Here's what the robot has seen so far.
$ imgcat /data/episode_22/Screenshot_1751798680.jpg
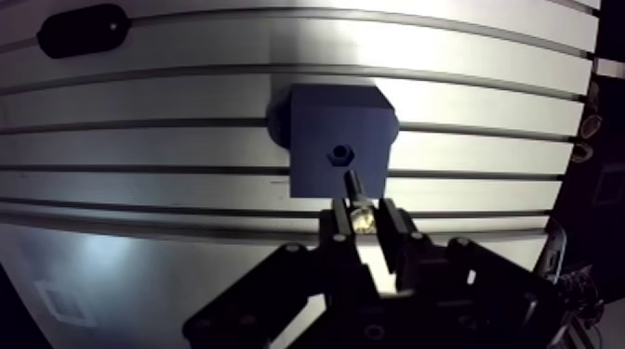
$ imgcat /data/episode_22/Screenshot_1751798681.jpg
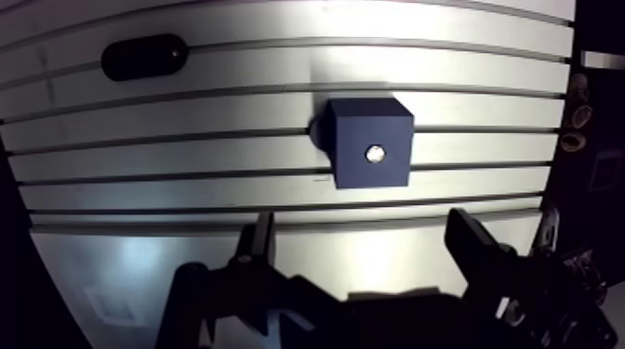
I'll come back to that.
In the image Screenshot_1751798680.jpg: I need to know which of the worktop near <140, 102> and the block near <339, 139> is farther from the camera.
worktop
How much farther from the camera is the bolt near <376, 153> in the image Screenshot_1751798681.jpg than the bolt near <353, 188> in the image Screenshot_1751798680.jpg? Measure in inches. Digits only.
5.6
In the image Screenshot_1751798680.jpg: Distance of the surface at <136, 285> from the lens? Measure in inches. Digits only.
16.3
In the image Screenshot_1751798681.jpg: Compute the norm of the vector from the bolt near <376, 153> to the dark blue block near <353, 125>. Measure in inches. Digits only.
1.4
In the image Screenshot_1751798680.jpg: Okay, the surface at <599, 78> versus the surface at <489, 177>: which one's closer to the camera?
surface at <489, 177>
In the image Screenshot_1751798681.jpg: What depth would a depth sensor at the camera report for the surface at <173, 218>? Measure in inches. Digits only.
17.7
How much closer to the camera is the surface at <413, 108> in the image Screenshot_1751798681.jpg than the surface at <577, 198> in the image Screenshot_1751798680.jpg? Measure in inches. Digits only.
43.0
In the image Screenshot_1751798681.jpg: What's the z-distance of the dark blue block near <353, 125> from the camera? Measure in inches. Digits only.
12.7
